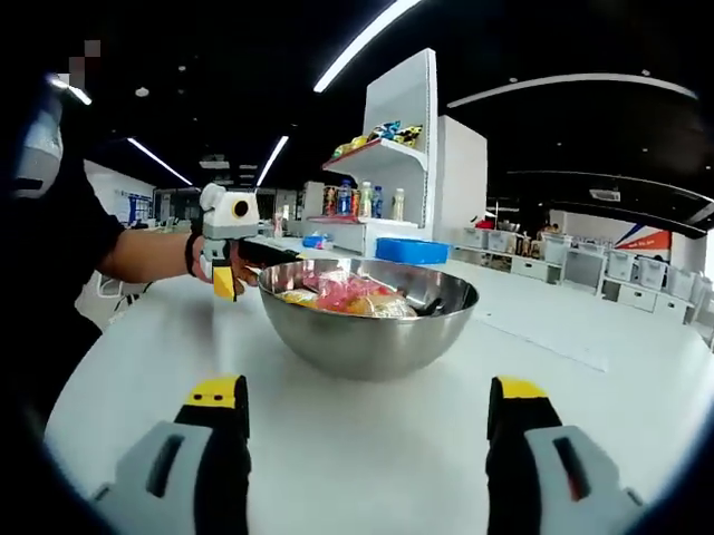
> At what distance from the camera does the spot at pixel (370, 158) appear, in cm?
116 centimetres
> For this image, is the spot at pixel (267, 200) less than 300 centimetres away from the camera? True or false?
false
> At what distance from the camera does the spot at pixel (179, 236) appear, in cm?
29 centimetres
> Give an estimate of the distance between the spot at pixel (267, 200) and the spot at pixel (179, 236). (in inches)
239 inches
